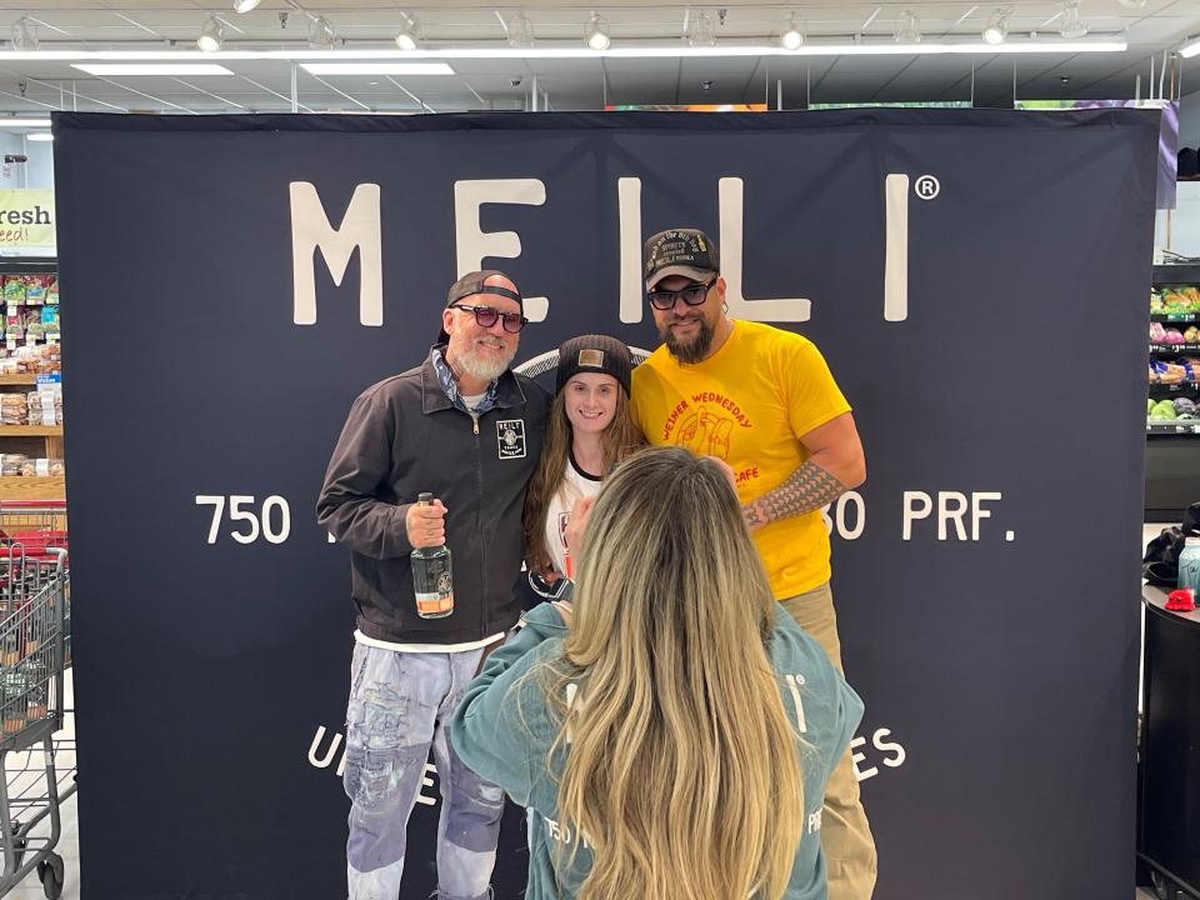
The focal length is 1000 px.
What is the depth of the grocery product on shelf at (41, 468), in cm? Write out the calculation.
Edges: (18, 472), (64, 472)
Physical size ≈ 30.5 cm
Apparent size = 64 - 18 = 46 px
Distance = focal length * physical size / apparent size = 1000 * 30.5 / 46 = 663.0 cm
